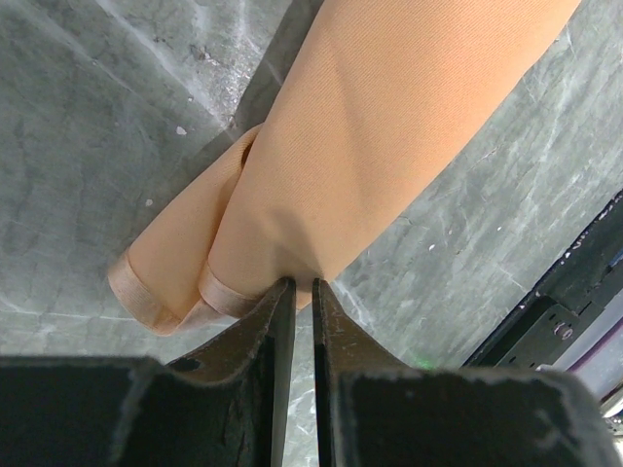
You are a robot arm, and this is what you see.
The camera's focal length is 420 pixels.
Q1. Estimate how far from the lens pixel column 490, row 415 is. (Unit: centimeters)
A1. 3.1 cm

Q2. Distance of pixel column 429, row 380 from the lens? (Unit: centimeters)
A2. 3.3 cm

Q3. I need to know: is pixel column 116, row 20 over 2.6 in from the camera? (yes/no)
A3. yes

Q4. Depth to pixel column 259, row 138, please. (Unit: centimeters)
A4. 11.9 cm

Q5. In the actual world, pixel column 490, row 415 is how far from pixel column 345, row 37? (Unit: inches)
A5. 4.0 in

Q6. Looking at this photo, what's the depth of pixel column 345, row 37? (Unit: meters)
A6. 0.109 m

